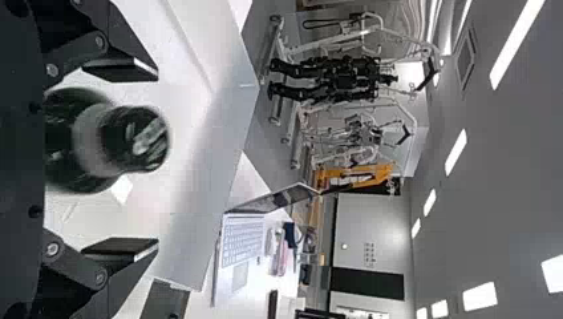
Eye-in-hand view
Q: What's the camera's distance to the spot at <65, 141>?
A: about 0.123 meters
